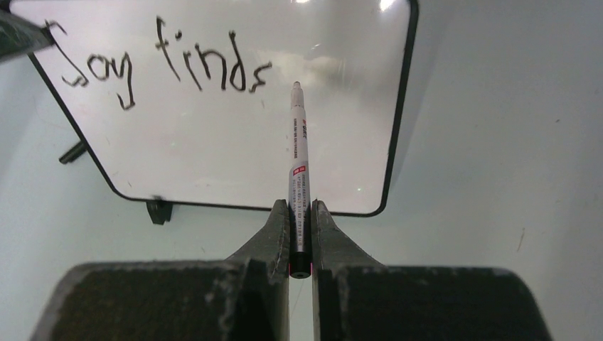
> Let me know the depth of the point at (466,145).
roughly 325 mm
> I'm wondering how far the point at (129,145) is from the point at (491,254).
roughly 372 mm
> Would you say the point at (64,21) lies more than 440 mm from where the camera is? True or false?
false
> From where this photo was taken, how far away is the point at (246,205)?
roughly 326 mm
